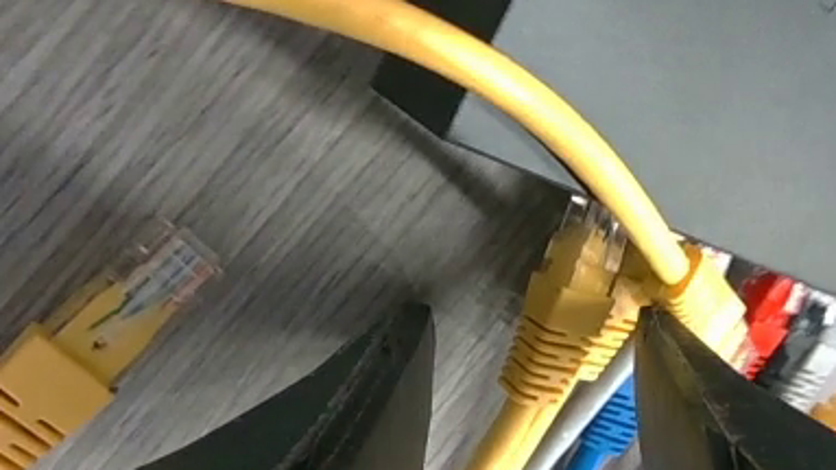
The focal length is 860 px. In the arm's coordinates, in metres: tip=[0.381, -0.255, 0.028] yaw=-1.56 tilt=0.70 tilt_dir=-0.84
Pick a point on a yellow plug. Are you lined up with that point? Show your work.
Yellow plug: pixel (49, 385)
Where the gripper would land if lowered straight down: (528, 319)
Error right in the picture ≈ -0.072 m
Error up in the picture ≈ 0.015 m (as if seen from straight overhead; perspective puts the point's pixel below the landing spot)
Picture right, in the arm's axes = (cos(yaw), sin(yaw)) = (cos(-1.56), sin(-1.56)) = (0.011, -1.000)
Picture up, in the arm's axes = (-sin(yaw), cos(yaw)) = (1.000, 0.011)
Move = error right × picture right + error up × picture up = -0.072 × (0.011, -1.000) + 0.015 × (1.000, 0.011) = (0.014, 0.072) m
Target = tip + move = (0.381, -0.255) + (0.014, 0.072) = (0.395, -0.183) m
Length of the move = √(0.014² + 0.072²) = 0.073 m
Lined up (within 0.02 m)? 0.073 ≥ 0.02, so no
